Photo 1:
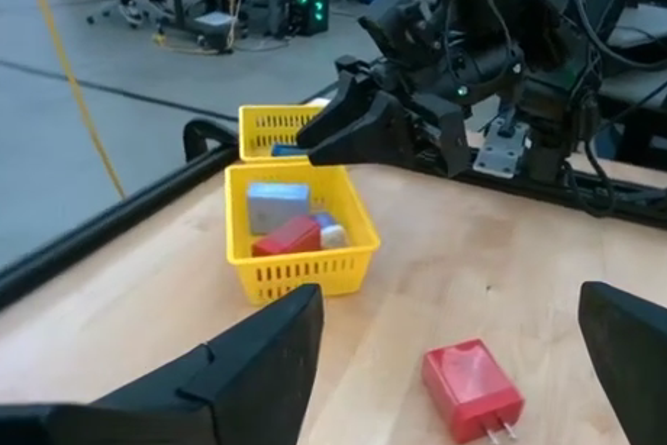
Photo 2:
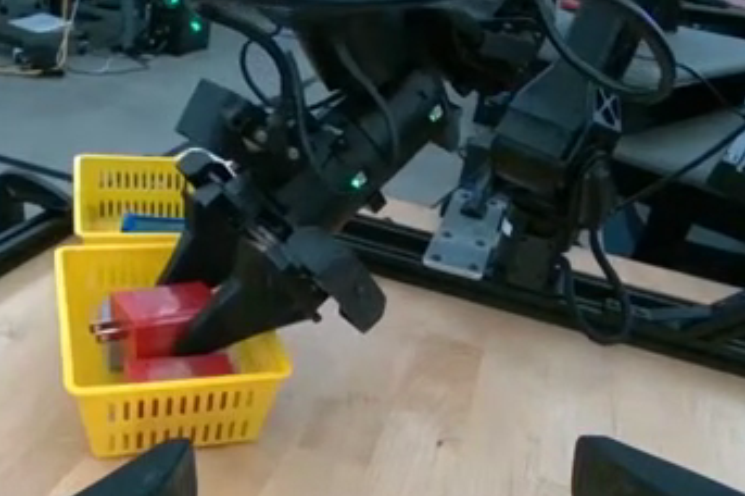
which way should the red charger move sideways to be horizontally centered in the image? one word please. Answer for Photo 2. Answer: right
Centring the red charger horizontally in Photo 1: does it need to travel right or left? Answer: left
